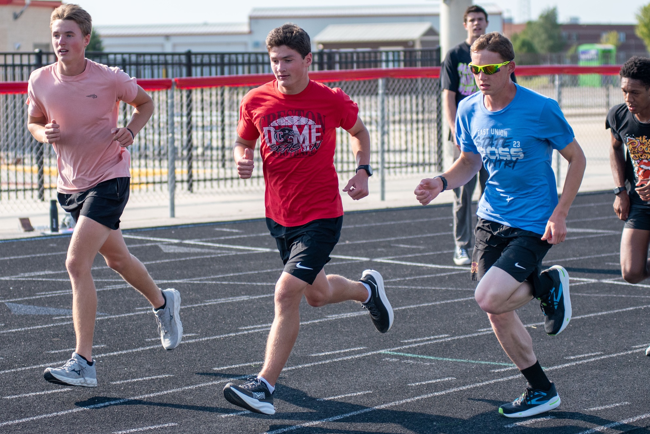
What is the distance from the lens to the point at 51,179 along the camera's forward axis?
663 inches

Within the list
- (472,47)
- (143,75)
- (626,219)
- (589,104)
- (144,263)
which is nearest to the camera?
(472,47)

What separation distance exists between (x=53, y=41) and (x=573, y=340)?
3749 millimetres

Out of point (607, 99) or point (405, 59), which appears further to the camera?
point (607, 99)

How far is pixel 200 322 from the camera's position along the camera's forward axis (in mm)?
6842

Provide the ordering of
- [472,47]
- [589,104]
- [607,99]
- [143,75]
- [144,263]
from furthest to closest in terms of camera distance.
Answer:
[589,104] > [607,99] > [143,75] > [144,263] > [472,47]

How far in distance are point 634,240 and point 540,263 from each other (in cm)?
134

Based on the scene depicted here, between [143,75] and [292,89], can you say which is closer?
[292,89]

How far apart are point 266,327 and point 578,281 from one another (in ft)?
9.69

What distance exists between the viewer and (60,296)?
25.5 feet

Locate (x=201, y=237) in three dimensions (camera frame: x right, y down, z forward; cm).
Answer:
(-140, 23, 1067)

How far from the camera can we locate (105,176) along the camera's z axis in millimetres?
5466

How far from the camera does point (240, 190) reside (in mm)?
15161

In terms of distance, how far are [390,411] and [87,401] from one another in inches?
64.1

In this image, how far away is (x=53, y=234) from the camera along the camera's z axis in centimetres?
1079

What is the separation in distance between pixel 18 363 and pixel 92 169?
1.34 m

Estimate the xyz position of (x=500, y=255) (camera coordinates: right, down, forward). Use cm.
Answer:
(91, 20, 484)

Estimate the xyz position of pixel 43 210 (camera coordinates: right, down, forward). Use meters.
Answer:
(-3.94, -0.09, 13.16)

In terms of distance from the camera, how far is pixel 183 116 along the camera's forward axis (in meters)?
15.2

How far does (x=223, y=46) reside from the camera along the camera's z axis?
72.5 metres

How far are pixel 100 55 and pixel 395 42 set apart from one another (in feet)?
159

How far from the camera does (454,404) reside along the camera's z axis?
4.90 meters

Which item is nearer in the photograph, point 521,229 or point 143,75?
point 521,229
